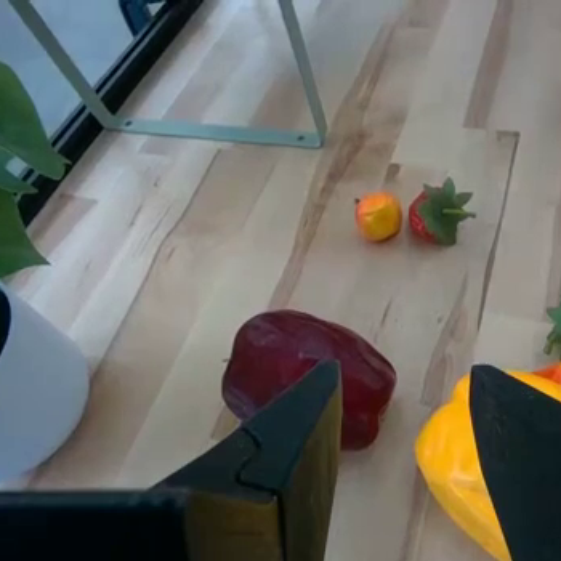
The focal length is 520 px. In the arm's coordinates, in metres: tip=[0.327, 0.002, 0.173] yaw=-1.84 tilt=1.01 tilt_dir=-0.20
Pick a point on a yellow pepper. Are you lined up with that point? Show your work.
Yellow pepper: pixel (444, 446)
Going straight down, the gripper lands at: (423, 550)
Offset right in the image ≈ 0.012 m
Offset up in the image ≈ 0.026 m
Image right, in the arm's axes = (cos(yaw), sin(yaw)) = (cos(-1.84), sin(-1.84)) = (-0.266, -0.964)
Image up, in the arm's axes = (-sin(yaw), cos(yaw)) = (0.964, -0.266)
Move = offset right × image right + offset up × image up = 0.012 × (-0.266, -0.964) + 0.026 × (0.964, -0.266) = (0.022, -0.018) m
New position = tip + move = (0.327, 0.002) + (0.022, -0.018) = (0.349, -0.016) m
Distance to move = √(0.022² + (-0.018)²) = 0.028 m
Lined up (within 0.02 m)? 0.028 ≥ 0.02, so no
